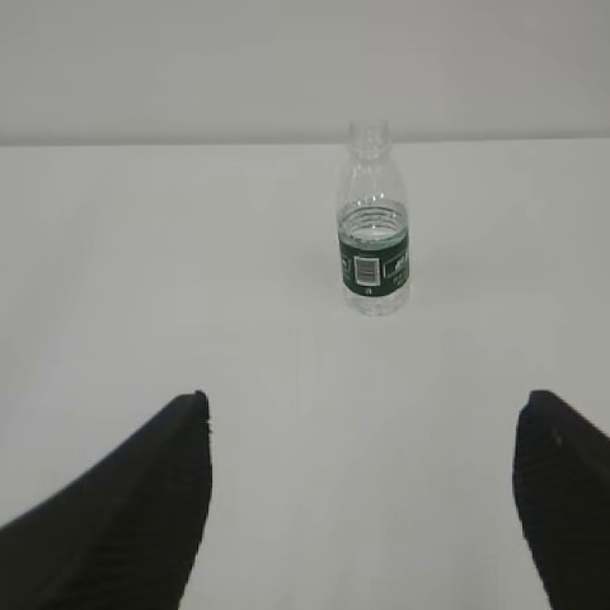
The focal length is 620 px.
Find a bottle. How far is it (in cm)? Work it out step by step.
Location: (370, 210)
Endpoints: (337, 219), (406, 217)
Apparent size = sqrt((406 - 337)^2 + (219 - 217)^2) = 69 px
Physical size ≈ 5.6 cm
Depth = focal length * physical size / apparent size = 620 * 5.6 / 69 = 50.3 cm
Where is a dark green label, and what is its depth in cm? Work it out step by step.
Location: (374, 272)
Endpoints: (343, 270), (408, 264)
Apparent size = sqrt((408 - 343)^2 + (270 - 264)^2) = 65 px
Physical size ≈ 5.6 cm
Depth = focal length * physical size / apparent size = 620 * 5.6 / 65 = 53.4 cm
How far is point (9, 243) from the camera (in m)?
0.637
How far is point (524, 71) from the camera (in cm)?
73.5
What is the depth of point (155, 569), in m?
0.092
